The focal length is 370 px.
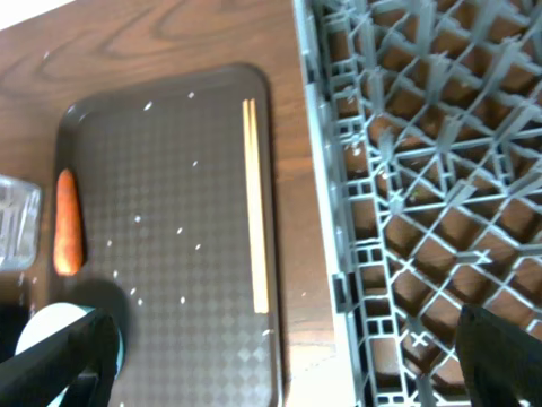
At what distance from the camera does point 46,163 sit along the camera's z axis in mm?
524

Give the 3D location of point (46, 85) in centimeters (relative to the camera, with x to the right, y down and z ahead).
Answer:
(-32.7, -17.3, 54.9)

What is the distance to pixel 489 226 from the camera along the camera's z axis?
0.32 m

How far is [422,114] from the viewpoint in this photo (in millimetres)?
362

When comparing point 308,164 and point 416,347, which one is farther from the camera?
point 308,164

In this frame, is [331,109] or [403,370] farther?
[331,109]

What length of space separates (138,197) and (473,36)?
1.344 ft

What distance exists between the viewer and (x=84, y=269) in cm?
47.0

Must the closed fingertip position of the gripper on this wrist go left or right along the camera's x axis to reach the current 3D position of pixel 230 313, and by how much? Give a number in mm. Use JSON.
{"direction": "left", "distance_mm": 48}

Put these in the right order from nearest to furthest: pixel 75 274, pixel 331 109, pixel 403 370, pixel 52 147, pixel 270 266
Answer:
pixel 403 370 → pixel 331 109 → pixel 270 266 → pixel 75 274 → pixel 52 147

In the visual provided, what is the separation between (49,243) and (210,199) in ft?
0.78

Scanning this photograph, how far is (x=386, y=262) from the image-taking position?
34.2cm

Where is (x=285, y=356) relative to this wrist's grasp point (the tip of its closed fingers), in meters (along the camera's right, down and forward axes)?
(0.010, 0.123, 0.282)

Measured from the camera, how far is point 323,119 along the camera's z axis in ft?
1.04

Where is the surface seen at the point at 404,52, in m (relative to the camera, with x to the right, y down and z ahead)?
(0.143, -0.161, 0.381)

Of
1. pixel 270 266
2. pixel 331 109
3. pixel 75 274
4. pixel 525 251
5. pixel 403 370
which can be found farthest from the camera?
pixel 75 274

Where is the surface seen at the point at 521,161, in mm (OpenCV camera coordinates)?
(232, -39, 326)

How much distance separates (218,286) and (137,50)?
1.113ft

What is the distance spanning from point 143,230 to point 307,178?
20.9 centimetres

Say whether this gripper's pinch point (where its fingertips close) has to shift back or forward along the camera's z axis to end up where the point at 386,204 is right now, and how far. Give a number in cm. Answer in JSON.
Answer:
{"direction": "forward", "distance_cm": 25.7}

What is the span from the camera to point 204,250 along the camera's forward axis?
0.42m

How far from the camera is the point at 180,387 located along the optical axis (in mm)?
404

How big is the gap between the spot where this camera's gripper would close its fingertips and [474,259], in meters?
0.28

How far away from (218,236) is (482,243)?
10.67 inches

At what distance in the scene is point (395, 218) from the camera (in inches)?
14.14

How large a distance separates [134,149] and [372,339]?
35.9 centimetres

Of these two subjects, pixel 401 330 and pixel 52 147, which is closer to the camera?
pixel 401 330
